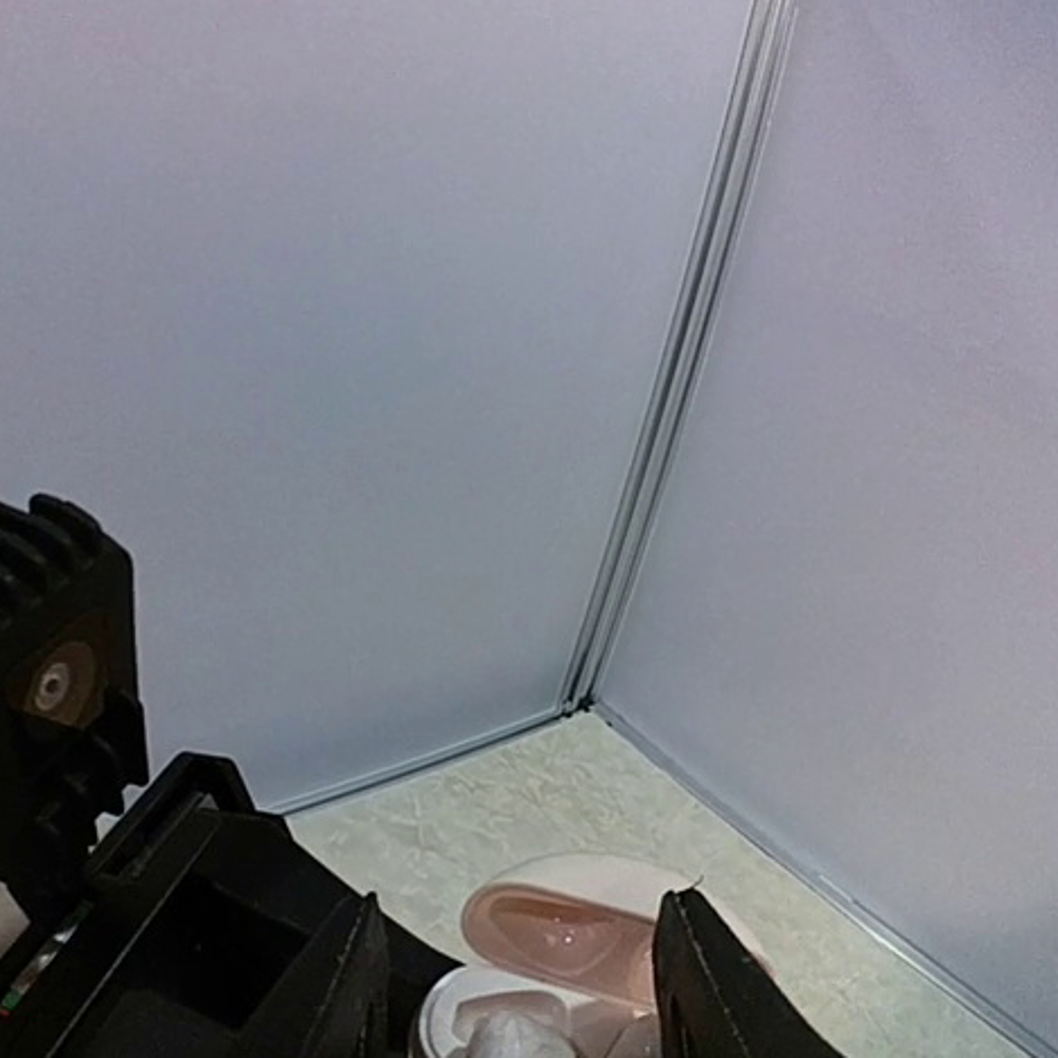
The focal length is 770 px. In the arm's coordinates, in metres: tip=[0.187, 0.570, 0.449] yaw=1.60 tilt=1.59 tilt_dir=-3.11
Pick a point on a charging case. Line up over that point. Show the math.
Charging case: pixel (560, 930)
Where the gripper would land: (502, 981)
Offset right in the picture ≈ 0.008 m
Offset up in the picture ≈ 0.007 m
Picture right, in the arm's axes = (cos(yaw), sin(yaw)) = (cos(1.60), sin(1.60)) = (-0.029, 1.000)
Picture up, in the arm's axes = (-sin(yaw), cos(yaw)) = (-1.000, -0.029)
Move = offset right × picture right + offset up × picture up = 0.008 × (-0.029, 1.000) + 0.007 × (-1.000, -0.029) = (-0.007, 0.008) m
New position = tip + move = (0.187, 0.570) + (-0.007, 0.008) = (0.180, 0.578) m
Length of the move = √((-0.007)² + 0.008²) = 0.011 m
Lined up to begin with (within 0.02 m)? 0.011 < 0.02, so yes
